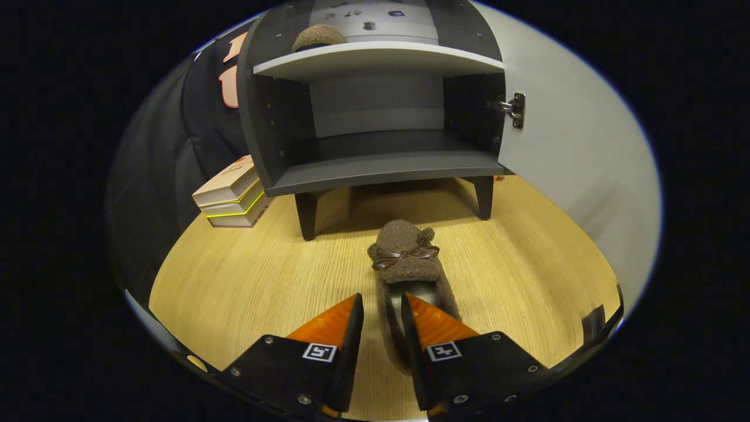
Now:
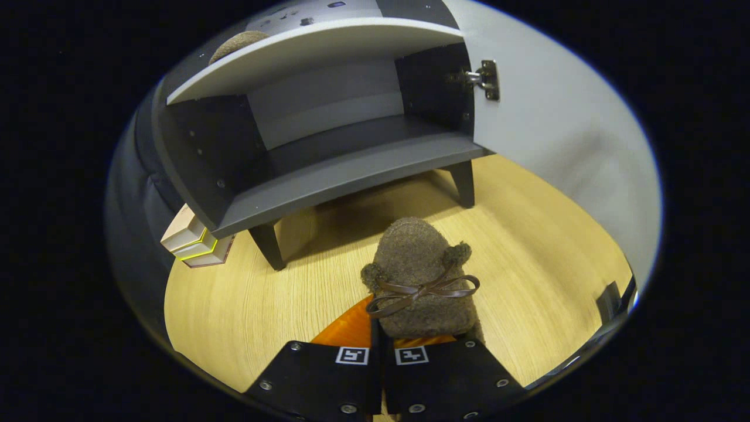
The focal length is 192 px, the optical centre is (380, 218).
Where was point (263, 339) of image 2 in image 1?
[272, 300]
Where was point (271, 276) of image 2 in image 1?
[298, 244]
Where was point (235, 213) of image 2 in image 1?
[288, 179]
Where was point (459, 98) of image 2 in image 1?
[492, 123]
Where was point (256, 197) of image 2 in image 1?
[311, 172]
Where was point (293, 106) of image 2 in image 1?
[349, 104]
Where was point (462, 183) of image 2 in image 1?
[483, 198]
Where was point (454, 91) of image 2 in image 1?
[489, 116]
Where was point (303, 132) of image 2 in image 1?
[353, 130]
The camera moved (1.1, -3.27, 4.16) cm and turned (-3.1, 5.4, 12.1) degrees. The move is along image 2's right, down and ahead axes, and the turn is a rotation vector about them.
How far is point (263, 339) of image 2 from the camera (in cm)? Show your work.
Match in image 1: (272, 300)
Lens distortion: too large to triangulate
Depth ≈ 15.9 cm
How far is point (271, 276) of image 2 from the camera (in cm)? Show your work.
Match in image 1: (298, 244)
Lens distortion: too large to triangulate
Depth ≈ 23.5 cm
